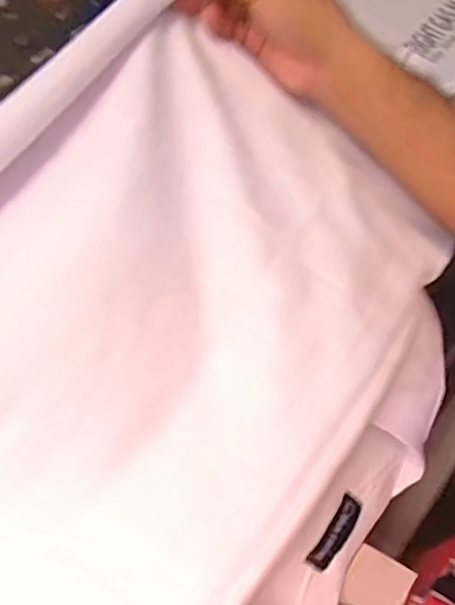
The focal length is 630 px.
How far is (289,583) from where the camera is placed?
1.254 feet

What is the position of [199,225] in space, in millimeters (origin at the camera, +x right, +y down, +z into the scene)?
(-16, -49, 402)

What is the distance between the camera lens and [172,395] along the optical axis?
1.228 feet

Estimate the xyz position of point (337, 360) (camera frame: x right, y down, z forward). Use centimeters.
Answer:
(6.9, 3.6, 38.2)

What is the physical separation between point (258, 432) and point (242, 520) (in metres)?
0.050

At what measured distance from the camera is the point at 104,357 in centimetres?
37.5

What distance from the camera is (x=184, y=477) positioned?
1.167 feet

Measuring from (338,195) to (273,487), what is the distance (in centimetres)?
21.2

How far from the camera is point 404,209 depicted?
1.652 ft

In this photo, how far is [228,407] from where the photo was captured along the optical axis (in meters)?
0.374

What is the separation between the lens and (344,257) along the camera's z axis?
1.384 ft

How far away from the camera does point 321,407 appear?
0.373 meters

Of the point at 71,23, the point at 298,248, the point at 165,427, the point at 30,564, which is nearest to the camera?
the point at 30,564

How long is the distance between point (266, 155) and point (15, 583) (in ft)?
0.978

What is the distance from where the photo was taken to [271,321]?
1.277ft

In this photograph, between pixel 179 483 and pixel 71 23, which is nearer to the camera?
pixel 179 483

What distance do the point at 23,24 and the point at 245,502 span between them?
0.848 meters

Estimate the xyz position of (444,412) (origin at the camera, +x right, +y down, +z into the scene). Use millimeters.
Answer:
(234, 118, 655)

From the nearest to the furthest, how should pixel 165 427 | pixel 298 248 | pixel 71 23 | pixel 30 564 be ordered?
pixel 30 564 → pixel 165 427 → pixel 298 248 → pixel 71 23

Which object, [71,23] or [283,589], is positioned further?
[71,23]

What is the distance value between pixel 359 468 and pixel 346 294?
11.6 cm

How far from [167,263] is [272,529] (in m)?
0.168

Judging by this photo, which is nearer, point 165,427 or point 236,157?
point 165,427
